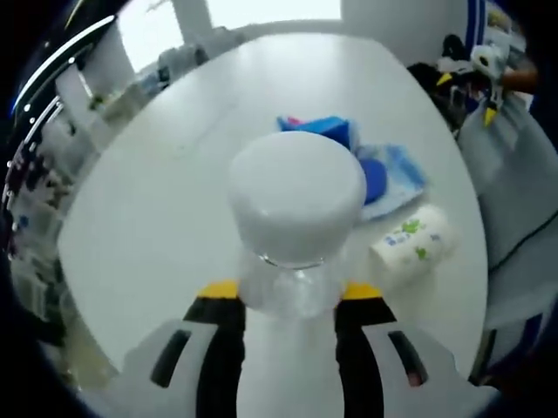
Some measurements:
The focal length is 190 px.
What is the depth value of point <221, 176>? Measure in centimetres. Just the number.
28.2
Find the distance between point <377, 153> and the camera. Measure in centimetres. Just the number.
26.3
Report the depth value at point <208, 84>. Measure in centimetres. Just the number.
56.5
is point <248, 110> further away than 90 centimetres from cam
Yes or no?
No
